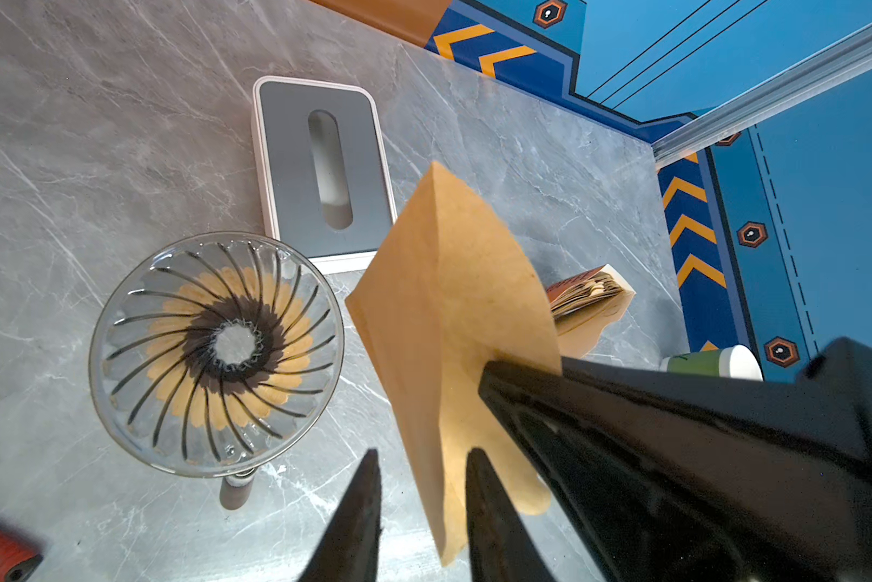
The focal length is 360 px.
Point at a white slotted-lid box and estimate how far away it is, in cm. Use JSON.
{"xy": [321, 169], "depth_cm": 36.1}
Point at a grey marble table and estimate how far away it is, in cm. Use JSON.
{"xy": [60, 112], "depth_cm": 32.2}
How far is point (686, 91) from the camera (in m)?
0.670
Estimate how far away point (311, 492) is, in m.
0.345
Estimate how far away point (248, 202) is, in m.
0.377
